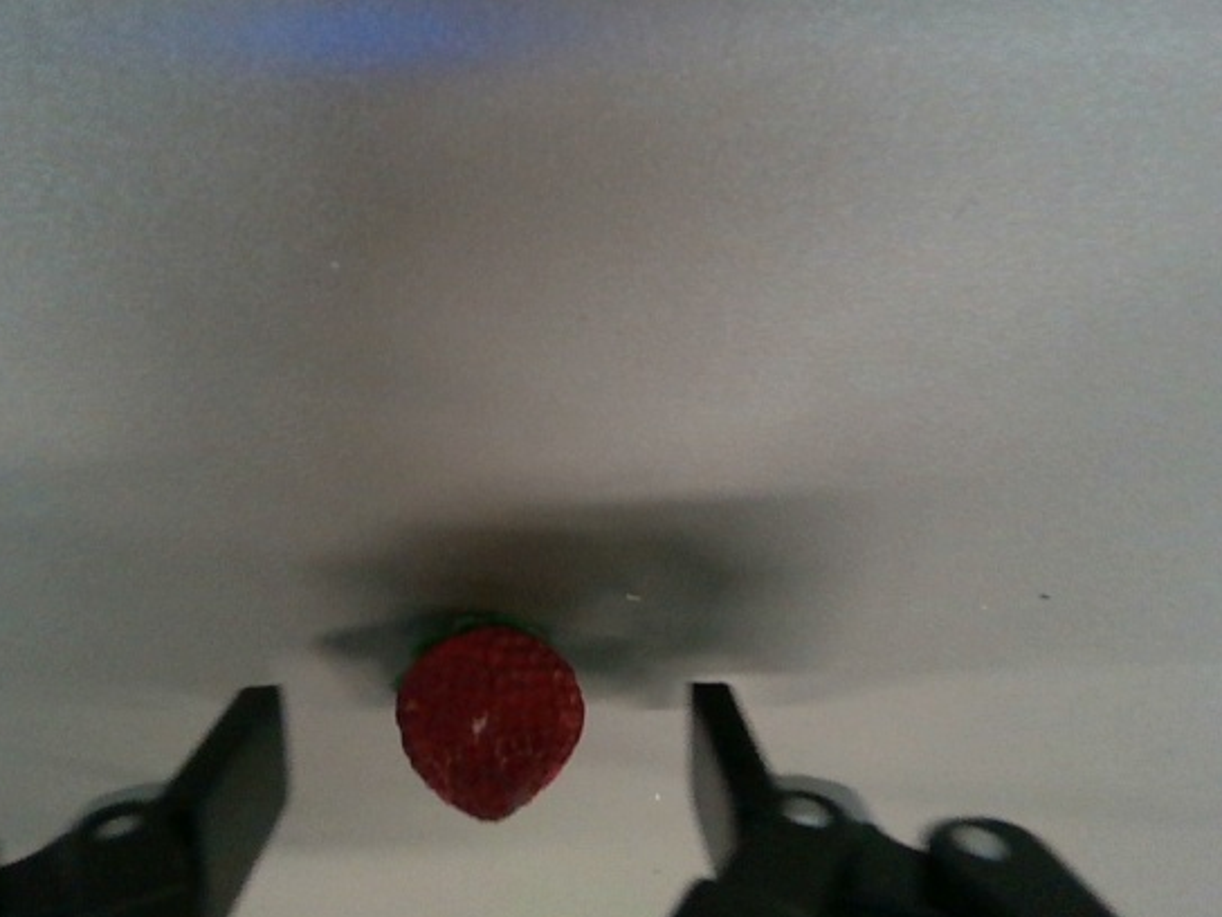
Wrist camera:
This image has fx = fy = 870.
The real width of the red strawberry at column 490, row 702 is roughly 0.029 meters.
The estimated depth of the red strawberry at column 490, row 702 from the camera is 0.139 meters.
